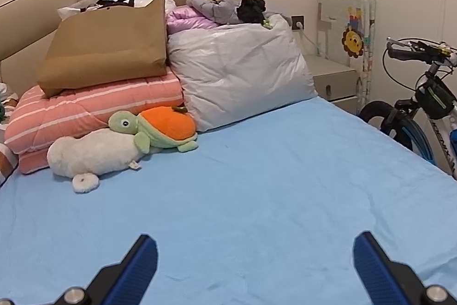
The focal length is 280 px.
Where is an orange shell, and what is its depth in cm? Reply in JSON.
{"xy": [175, 124], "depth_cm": 75.8}
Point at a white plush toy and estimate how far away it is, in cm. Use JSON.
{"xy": [103, 151], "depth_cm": 66.1}
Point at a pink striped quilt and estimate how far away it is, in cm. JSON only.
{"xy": [41, 119], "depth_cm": 66.0}
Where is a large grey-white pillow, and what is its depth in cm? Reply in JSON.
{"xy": [234, 72], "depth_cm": 83.7}
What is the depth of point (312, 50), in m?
1.725
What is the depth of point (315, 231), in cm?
51.7
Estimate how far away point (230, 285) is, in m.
0.429
